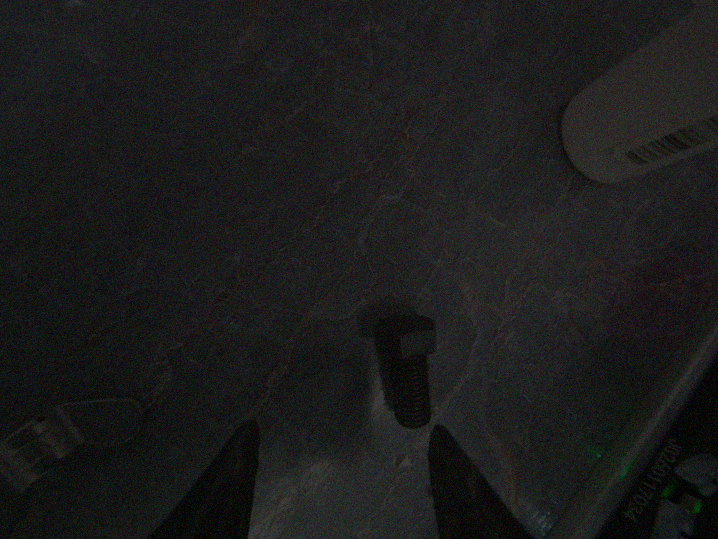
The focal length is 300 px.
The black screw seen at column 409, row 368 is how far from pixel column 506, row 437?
approx. 6.8cm
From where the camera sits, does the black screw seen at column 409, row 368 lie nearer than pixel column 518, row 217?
yes
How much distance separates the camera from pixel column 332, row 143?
approx. 13.9cm
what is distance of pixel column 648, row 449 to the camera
approx. 16.1cm
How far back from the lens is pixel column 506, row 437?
approx. 14.8cm
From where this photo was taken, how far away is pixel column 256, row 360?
approx. 12.5cm
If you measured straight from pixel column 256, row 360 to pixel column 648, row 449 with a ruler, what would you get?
approx. 19.9cm
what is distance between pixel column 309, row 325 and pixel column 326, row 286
approx. 1.7cm
